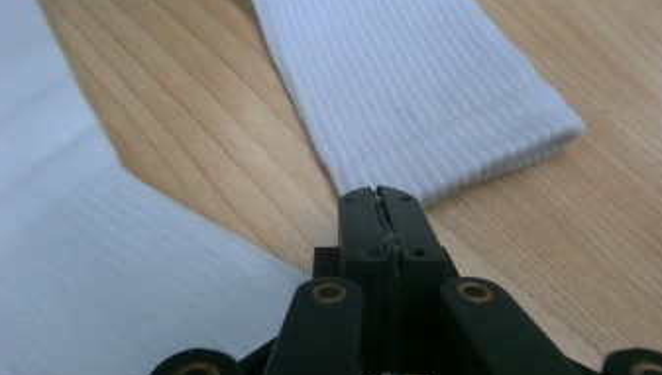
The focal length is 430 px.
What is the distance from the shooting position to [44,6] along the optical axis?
15.5 cm

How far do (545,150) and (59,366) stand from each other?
125mm

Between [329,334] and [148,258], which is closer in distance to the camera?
[329,334]

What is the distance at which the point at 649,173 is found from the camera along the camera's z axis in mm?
123

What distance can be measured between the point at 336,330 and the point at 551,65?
122mm

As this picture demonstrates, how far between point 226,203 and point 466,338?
0.08 metres

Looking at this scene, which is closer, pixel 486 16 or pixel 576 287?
pixel 576 287

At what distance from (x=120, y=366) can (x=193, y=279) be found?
2.2cm

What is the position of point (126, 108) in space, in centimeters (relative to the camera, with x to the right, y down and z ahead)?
(-6.5, -2.5, 13.6)

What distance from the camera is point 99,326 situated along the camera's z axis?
90 millimetres

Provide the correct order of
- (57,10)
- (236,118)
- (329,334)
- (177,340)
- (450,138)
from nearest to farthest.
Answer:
(329,334) → (177,340) → (450,138) → (236,118) → (57,10)

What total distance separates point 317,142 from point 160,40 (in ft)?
0.23

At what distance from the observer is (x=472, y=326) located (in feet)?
0.20

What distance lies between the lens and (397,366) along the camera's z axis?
7.7 centimetres

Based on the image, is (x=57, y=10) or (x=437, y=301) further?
(x=57, y=10)

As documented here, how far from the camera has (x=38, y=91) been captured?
14.0 centimetres

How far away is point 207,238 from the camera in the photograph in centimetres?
10.6

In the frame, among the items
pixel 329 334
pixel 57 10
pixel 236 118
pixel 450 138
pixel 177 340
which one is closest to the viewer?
pixel 329 334

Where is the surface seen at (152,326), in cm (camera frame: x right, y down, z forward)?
(-3.7, 2.9, 8.9)

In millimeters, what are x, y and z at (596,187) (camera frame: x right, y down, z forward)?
(77, 0, 122)

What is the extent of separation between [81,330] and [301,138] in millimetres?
74

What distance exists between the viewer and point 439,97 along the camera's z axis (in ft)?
0.39

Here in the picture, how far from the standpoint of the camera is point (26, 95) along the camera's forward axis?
14.0cm
